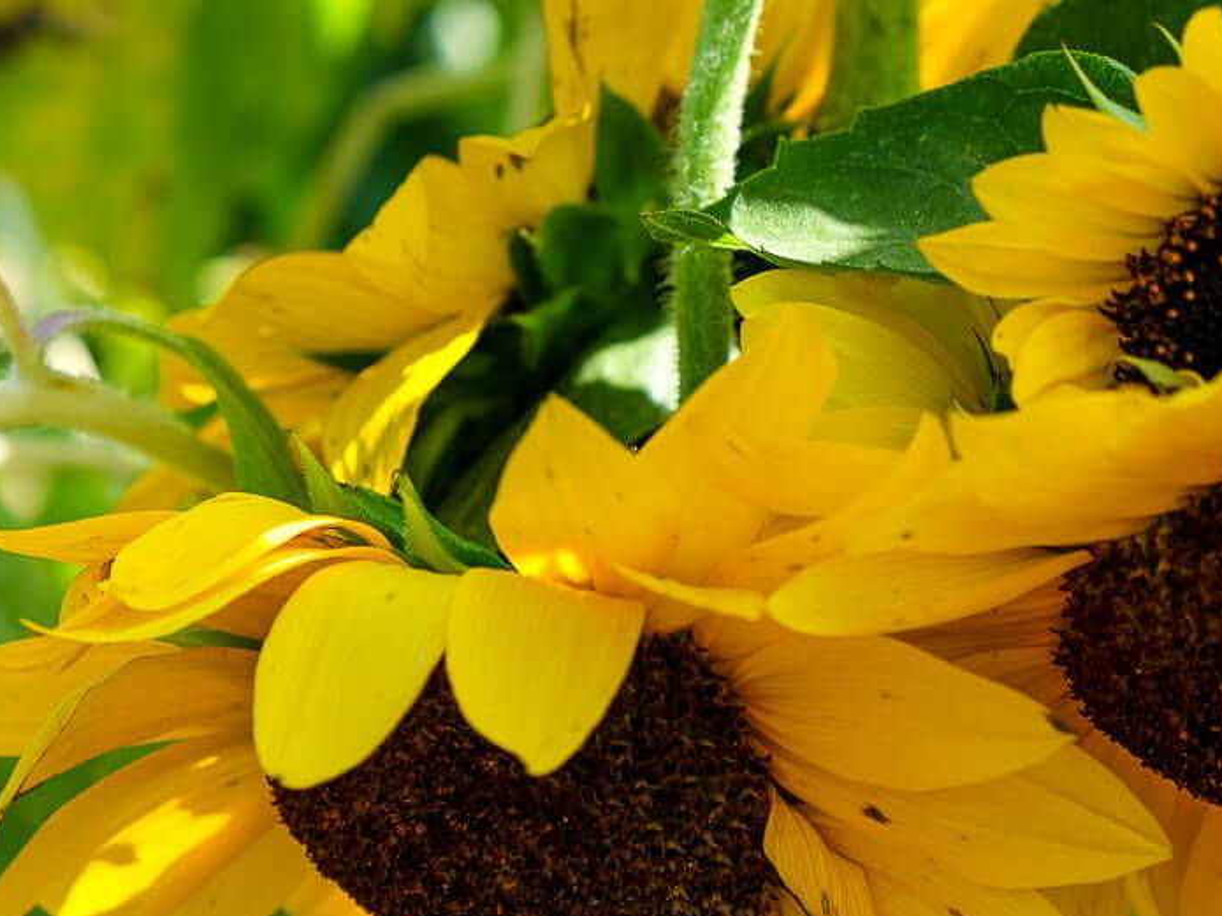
**Question:** How far from the camera would you say the yellow sunflower petal @ (1004, 827) is, in cm?
**Answer:** 54.0 cm.

**Question:** From where this photo was taken, how far away is the dark brown disc florets @ (567, 843), in cm?
**Answer:** 56.0 cm.

**Question:** What's farther from the viewpoint: the surface at (881, 574) or the surface at (436, 915)?
**Answer:** The surface at (436, 915).

**Question:** Tell me the distance from the viewpoint to the pale yellow petal @ (890, 712). [cm]
**Answer:** 53.4 cm.

**Question:** the depth at the surface at (727, 567), in cm?
**Answer:** 51.9 cm.

**Question:** Give me the depth of the surface at (1076, 303). [cm]
**Answer:** 52.0 cm.

**Question:** So how far is the dark brown disc florets @ (567, 843) from the pale yellow petal @ (890, 712), in cm?
**Answer:** 6.5 cm.

